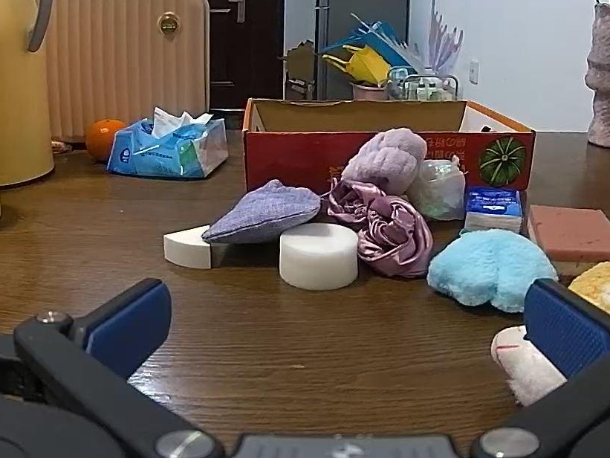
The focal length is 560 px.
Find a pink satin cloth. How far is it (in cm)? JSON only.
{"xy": [395, 242], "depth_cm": 41.4}
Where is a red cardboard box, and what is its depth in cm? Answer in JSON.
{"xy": [296, 142], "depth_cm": 57.4}
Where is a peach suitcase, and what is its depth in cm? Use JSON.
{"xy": [127, 38], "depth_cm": 72.2}
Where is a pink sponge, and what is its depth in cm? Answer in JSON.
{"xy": [387, 162], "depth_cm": 48.3}
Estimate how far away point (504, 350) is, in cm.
26.4
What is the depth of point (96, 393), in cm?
6.8
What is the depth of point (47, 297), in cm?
35.2
